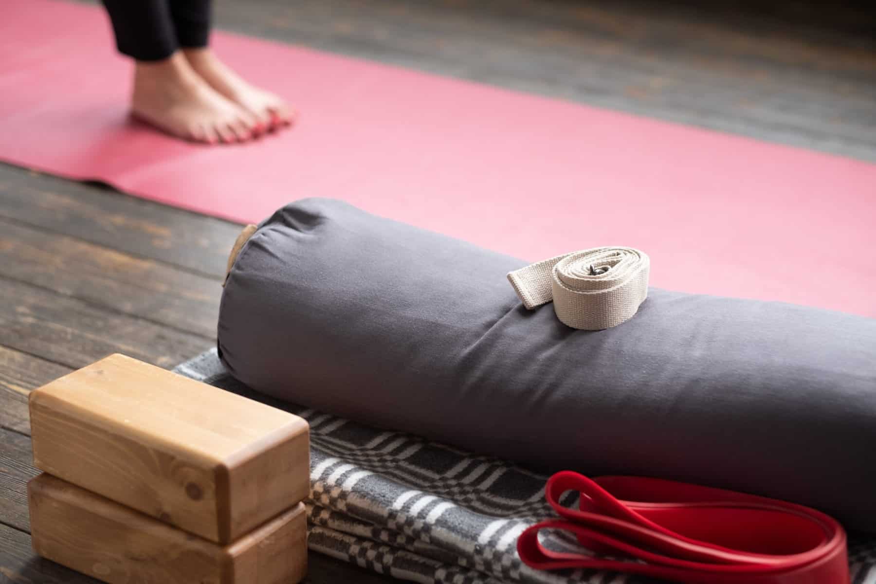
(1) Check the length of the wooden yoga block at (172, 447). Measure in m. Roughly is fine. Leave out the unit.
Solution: 0.2
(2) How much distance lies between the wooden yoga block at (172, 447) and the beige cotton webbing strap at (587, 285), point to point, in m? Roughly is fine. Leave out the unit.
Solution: 0.4
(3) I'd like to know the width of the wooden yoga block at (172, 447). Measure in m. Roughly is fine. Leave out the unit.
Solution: 0.1
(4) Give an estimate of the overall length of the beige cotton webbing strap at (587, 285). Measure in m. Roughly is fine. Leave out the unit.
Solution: 0.1
